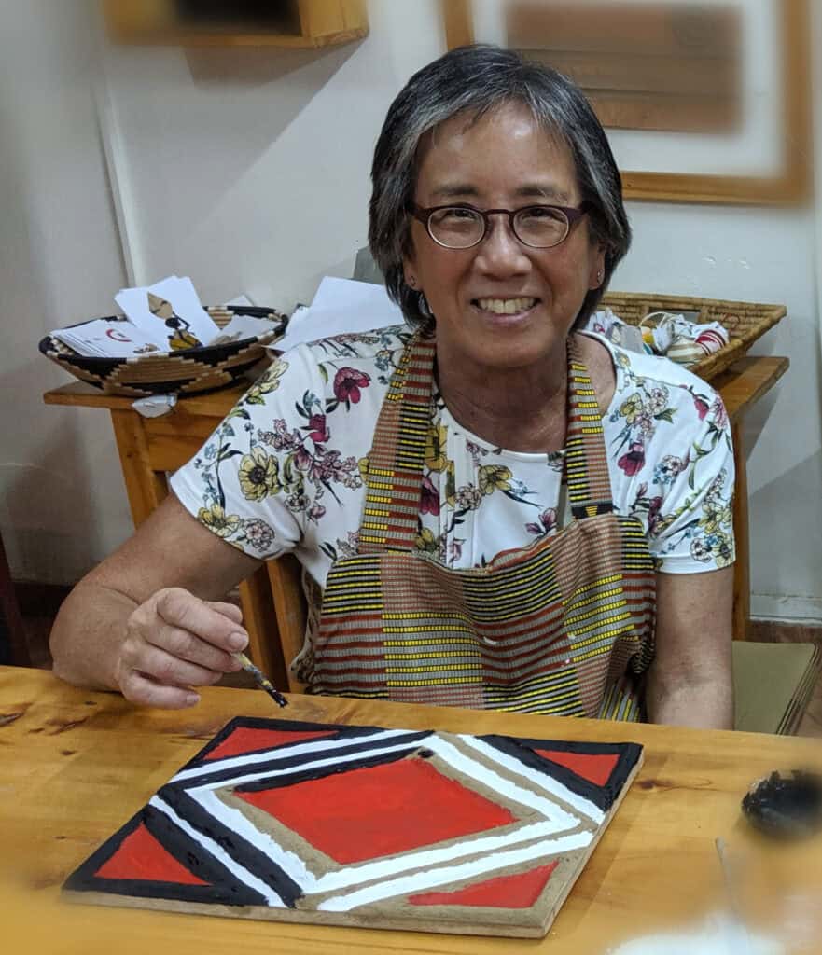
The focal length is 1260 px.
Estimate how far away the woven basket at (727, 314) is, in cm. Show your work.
Endpoints: (602, 303), (782, 320)
Real size ≈ 20.8 cm
Size in pixels = √((782 - 602)² + (320 - 303)²) = 181 px
Distance = focal length × real size / size in pixels = 1260 × 20.8 / 181 = 144.8 cm
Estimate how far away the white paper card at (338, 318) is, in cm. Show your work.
Endpoints: (272, 345), (402, 314)
Real size ≈ 16.3 cm
Size in pixels = √((402 - 272)² + (345 - 314)²) = 134 px
Distance = focal length × real size / size in pixels = 1260 × 16.3 / 134 = 153.3 cm
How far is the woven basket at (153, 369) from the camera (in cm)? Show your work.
Endpoints: (45, 357), (286, 315)
Real size ≈ 31.2 cm
Size in pixels = √((286 - 45)² + (357 - 315)²) = 245 px
Distance = focal length × real size / size in pixels = 1260 × 31.2 / 245 = 160.5 cm
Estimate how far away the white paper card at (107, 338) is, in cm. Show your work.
Endpoints: (52, 338), (155, 343)
Real size ≈ 13.6 cm
Size in pixels = √((155 - 52)² + (343 - 338)²) = 103 px
Distance = focal length × real size / size in pixels = 1260 × 13.6 / 103 = 166.4 cm
